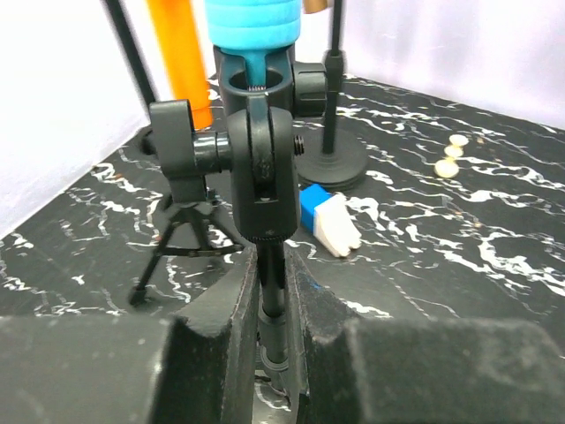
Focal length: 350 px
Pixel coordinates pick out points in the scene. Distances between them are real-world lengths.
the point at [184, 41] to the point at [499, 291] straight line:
0.361 meters
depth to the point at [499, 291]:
0.335 meters
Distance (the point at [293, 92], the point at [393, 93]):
0.507 meters
